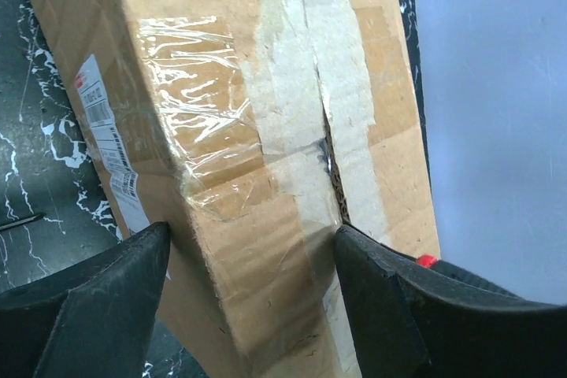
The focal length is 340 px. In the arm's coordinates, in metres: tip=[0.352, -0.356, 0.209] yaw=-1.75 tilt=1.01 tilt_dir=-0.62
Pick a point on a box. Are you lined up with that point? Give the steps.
Box: at (243, 104)
Where the gripper would land if lowered vertically: (249, 232)
Offset right in the image ≈ -0.019 m
Offset up in the image ≈ 0.048 m
Image right, in the arm's axes = (cos(yaw), sin(yaw)) = (cos(-1.75), sin(-1.75)) = (-0.178, -0.984)
Image up, in the arm's axes = (-sin(yaw), cos(yaw)) = (0.984, -0.178)
Move = offset right · image right + offset up · image up = -0.019 · (-0.178, -0.984) + 0.048 · (0.984, -0.178) = (0.051, 0.010) m
Target = tip + move = (0.352, -0.356) + (0.051, 0.010) = (0.403, -0.346) m
Length of the move = √(0.051² + 0.010²) = 0.052 m
Lined up (within 0.02 m)? 0.052 ≥ 0.02, so no
